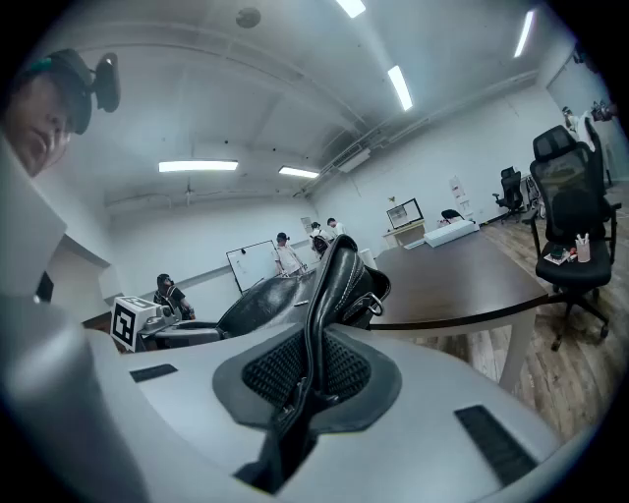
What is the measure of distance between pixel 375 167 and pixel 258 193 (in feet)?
11.51

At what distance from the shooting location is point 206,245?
111.38 inches

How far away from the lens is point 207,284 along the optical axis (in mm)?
2626

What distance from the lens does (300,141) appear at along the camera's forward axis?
3.06m

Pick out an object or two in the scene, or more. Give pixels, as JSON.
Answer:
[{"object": "backpack", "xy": [329, 285]}]

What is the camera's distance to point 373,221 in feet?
14.31

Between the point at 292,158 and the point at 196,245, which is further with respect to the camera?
the point at 292,158

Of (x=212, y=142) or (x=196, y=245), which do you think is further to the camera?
(x=196, y=245)

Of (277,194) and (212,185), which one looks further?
(277,194)

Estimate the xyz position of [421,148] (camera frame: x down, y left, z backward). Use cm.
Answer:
(-262.2, -280.0, -292.2)

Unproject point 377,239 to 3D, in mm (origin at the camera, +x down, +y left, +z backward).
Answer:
(-315, -2012, -4426)

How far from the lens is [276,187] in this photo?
425.5 cm

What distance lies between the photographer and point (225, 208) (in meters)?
3.33

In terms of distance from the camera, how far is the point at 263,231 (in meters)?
3.91

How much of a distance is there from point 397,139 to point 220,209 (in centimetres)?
477.0

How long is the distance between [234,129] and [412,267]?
324.2cm

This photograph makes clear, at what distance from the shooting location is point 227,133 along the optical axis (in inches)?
79.32

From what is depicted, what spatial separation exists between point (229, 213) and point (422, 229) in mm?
5091
